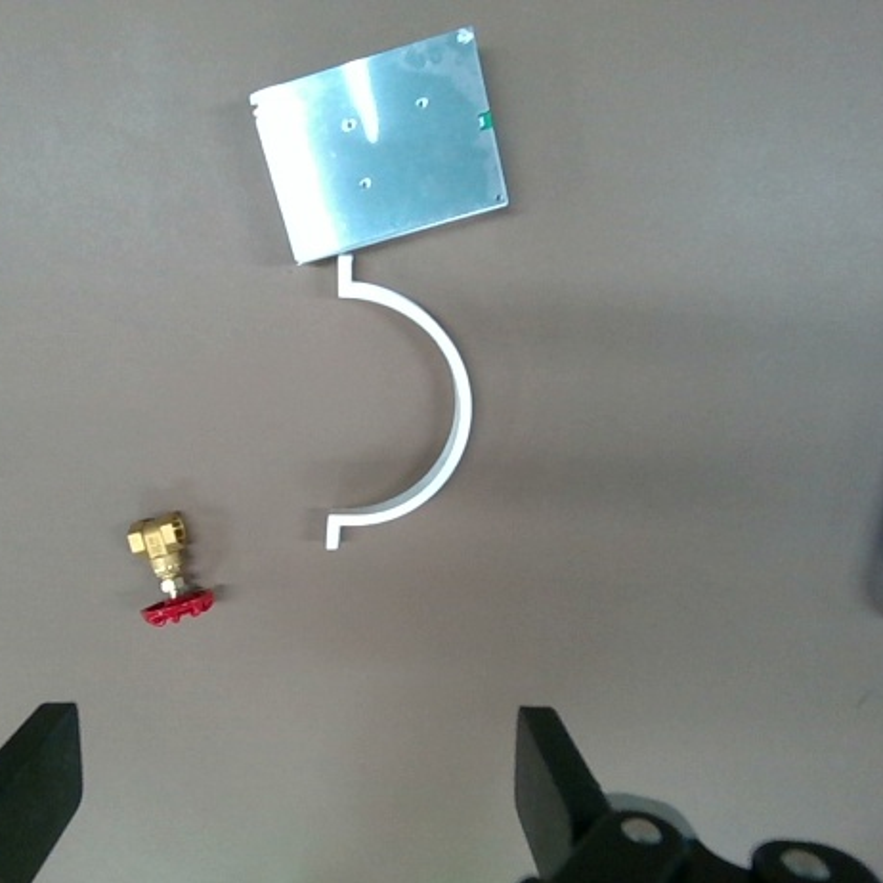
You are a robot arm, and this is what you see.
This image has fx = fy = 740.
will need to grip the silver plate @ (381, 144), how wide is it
13.0 cm.
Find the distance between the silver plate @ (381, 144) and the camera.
42.5 cm.
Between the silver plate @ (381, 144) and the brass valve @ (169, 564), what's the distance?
31.0 cm.
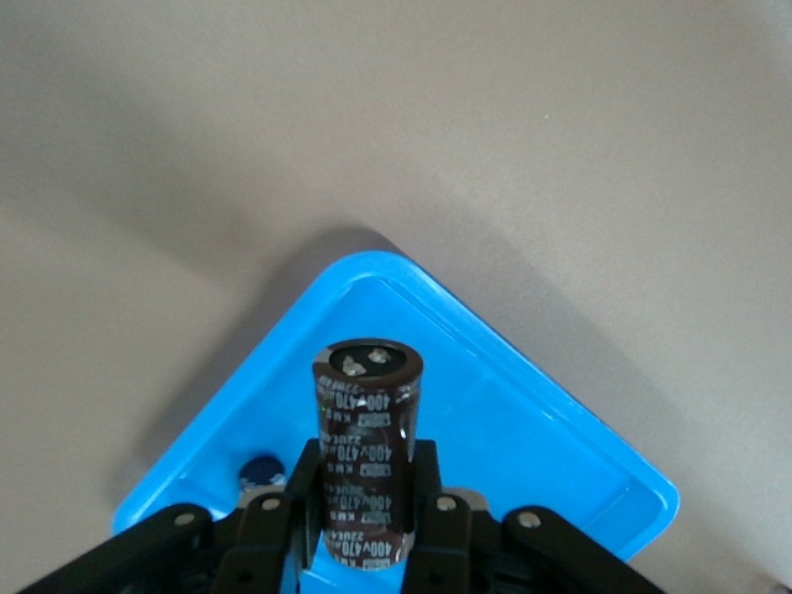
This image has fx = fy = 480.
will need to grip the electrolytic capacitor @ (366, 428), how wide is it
2.5 cm.
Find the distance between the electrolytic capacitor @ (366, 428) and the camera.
12.0 cm.
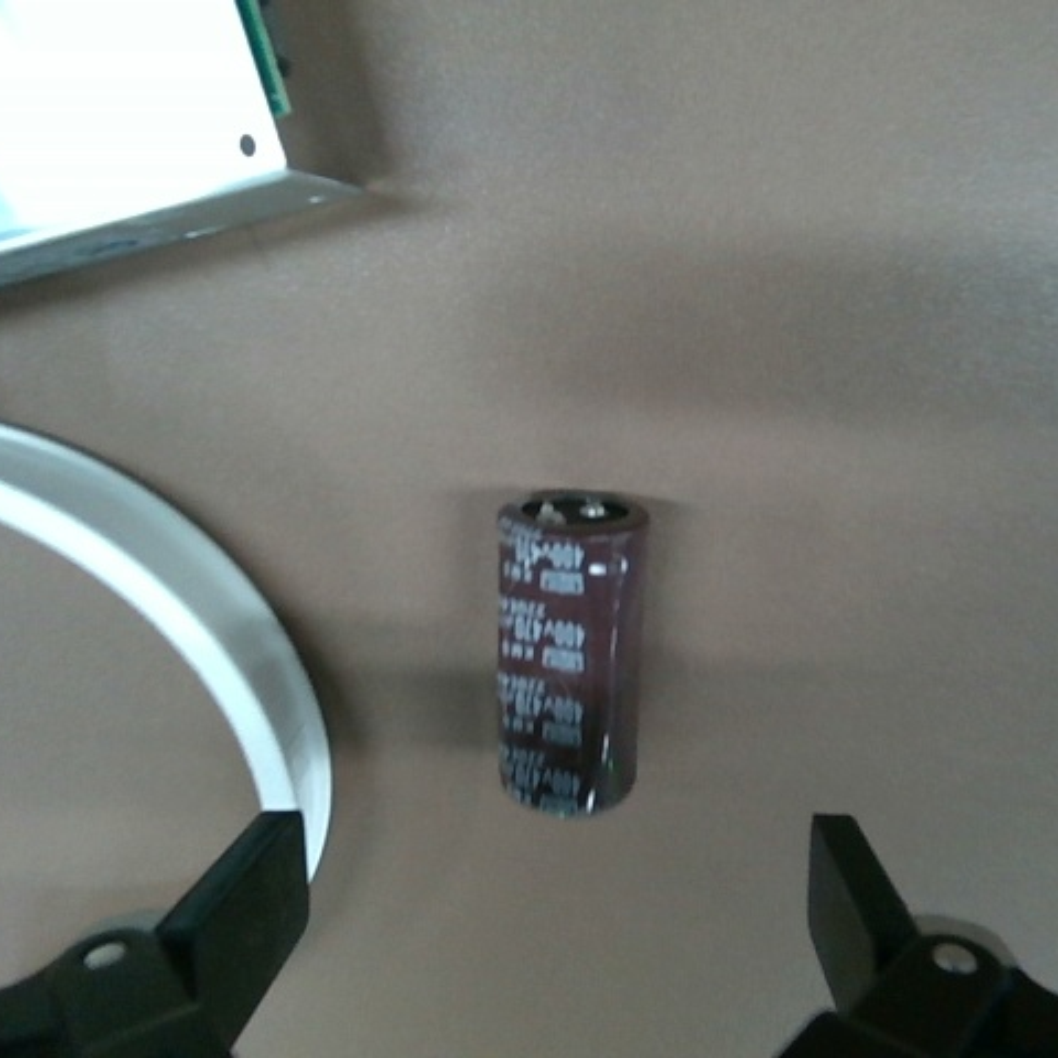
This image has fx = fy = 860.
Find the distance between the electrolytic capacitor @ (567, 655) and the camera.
16.4 cm.
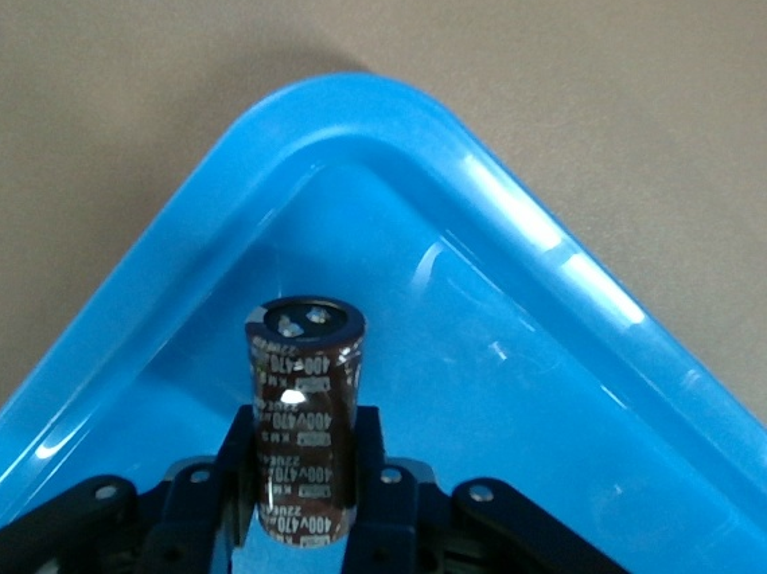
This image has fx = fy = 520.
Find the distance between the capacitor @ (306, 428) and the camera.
12.3 cm.
